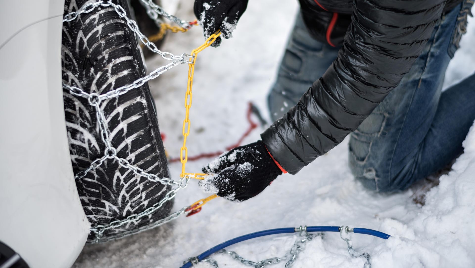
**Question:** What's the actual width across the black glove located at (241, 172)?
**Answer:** 117mm

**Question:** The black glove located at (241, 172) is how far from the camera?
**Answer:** 780mm

